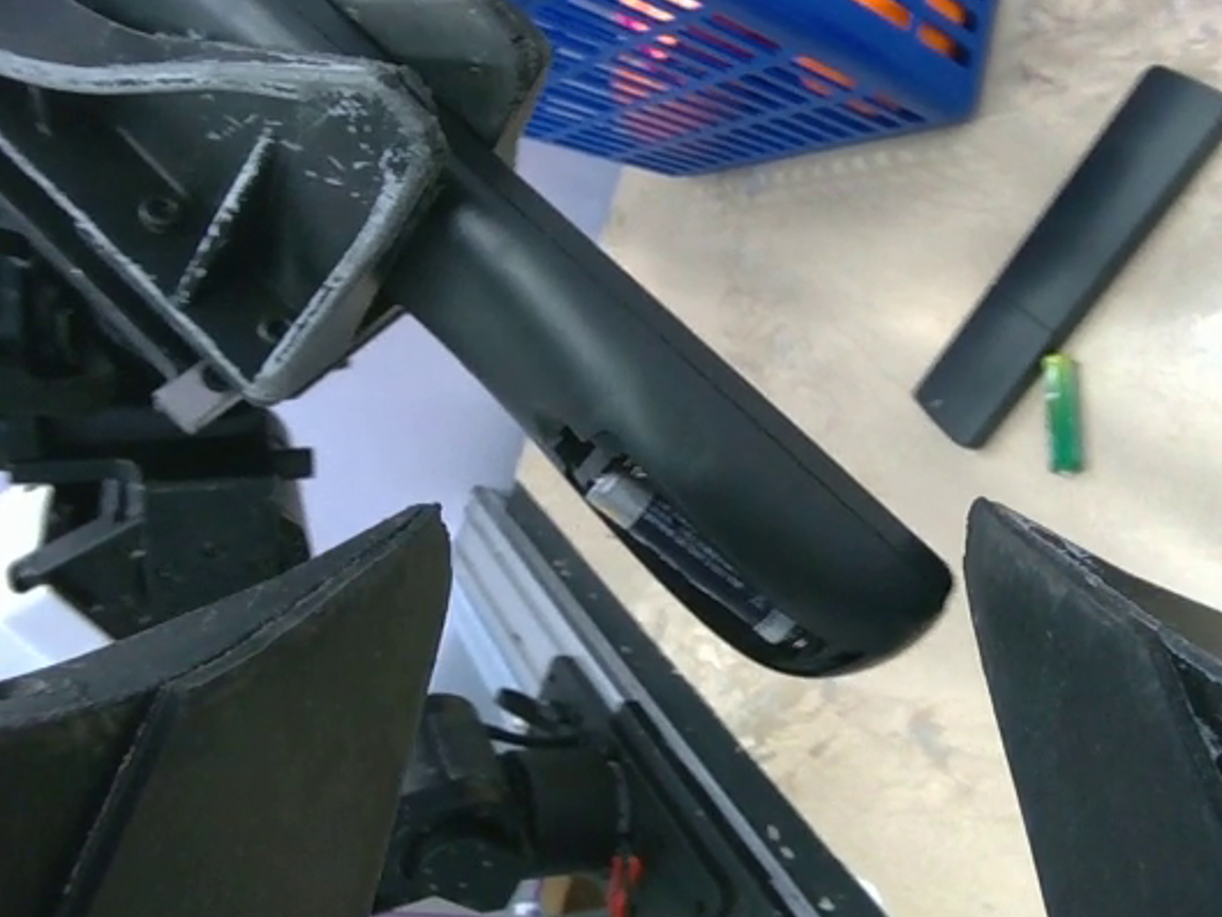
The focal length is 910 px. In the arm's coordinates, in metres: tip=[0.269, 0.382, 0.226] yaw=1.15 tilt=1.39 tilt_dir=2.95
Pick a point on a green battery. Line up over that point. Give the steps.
Green battery: at (1059, 370)
Going straight down, the gripper lands at: (702, 522)
Gap right in the image ≈ -0.041 m (measured in the arm's xy plane; from this camera angle, the point appears right of the landing spot)
Gap up in the image ≈ 0.100 m
Image right, in the arm's axes = (cos(yaw), sin(yaw)) = (cos(1.15), sin(1.15)) = (0.408, 0.913)
Image up, in the arm's axes = (-sin(yaw), cos(yaw)) = (-0.913, 0.408)
Move = gap right * image right + gap up * image up = -0.041 * (0.408, 0.913) + 0.100 * (-0.913, 0.408) = (-0.108, 0.003) m
Goal = tip + move = (0.269, 0.382) + (-0.108, 0.003) = (0.161, 0.385) m
Length of the move = sqrt((-0.108)^2 + 0.003^2) = 0.108 m
Lined up before moving (within 0.02 m)? 0.108 >= 0.02, so no
